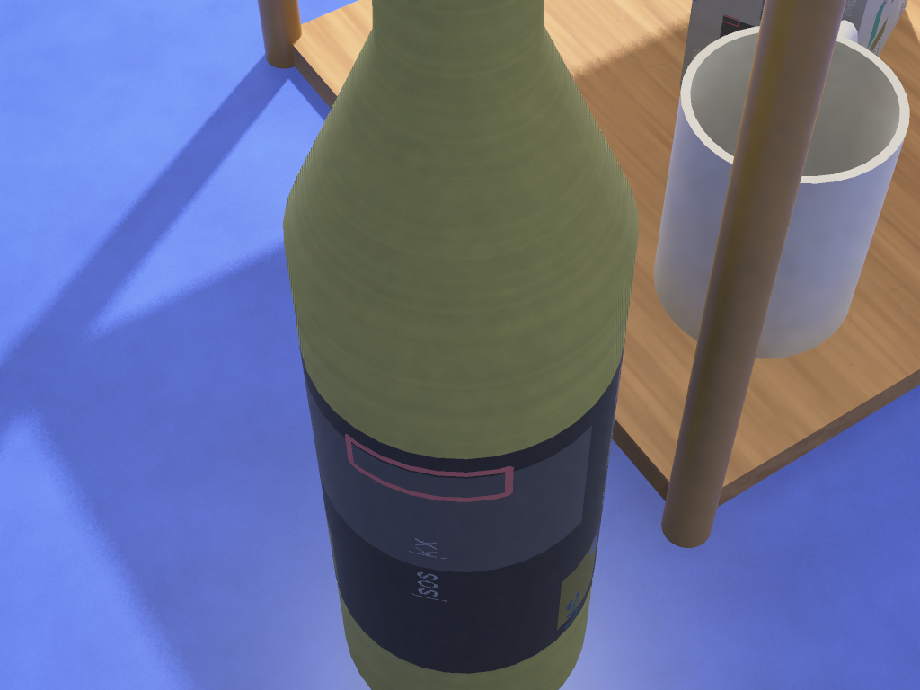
How much distance separates the camera from the point at x=779, y=416?
Answer:
495 millimeters
How far back from the lens is the point at x=375, y=482?
Answer:
341 millimeters
What is the depth value of the point at x=881, y=46?
Answer:
597 millimeters
The point at x=326, y=275 further away than the point at x=89, y=149? (Y/N)
Answer:
N
So how far away from us is the point at x=110, y=261 in this picture?
Answer:
554 millimeters
Quick one: depth of the point at x=884, y=6?
Answer:
559 millimeters
